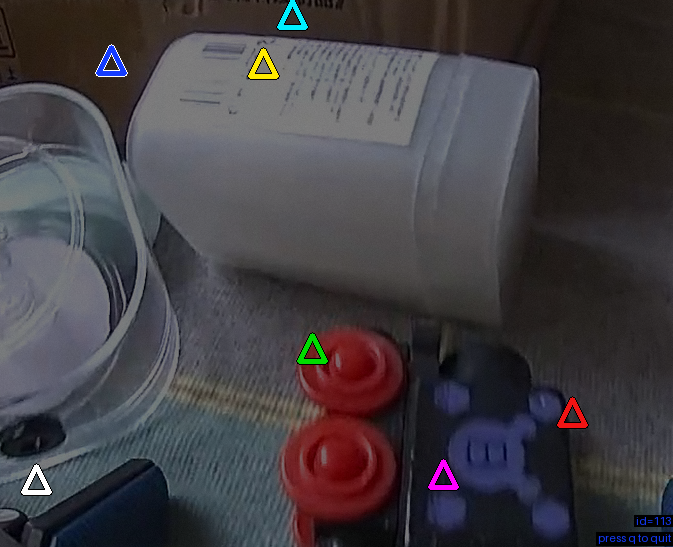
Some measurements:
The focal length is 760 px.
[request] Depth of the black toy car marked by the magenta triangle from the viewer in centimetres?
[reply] 12.3
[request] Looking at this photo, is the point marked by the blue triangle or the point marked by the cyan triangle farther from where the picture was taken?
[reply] point marked by the blue triangle
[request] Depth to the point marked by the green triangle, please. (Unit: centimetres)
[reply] 14.5
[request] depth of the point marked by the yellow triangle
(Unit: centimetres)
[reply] 15.5
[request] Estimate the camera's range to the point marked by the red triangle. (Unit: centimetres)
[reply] 16.3
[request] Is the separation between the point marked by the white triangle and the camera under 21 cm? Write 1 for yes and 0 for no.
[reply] 1
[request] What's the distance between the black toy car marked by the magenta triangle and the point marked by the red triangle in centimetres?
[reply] 5.4
